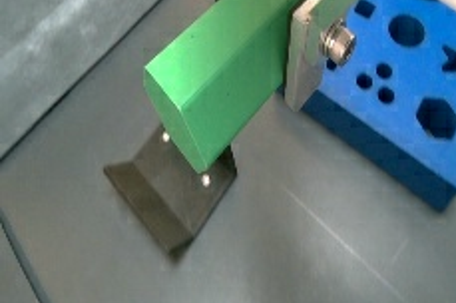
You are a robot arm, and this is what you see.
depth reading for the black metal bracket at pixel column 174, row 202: 372 mm.
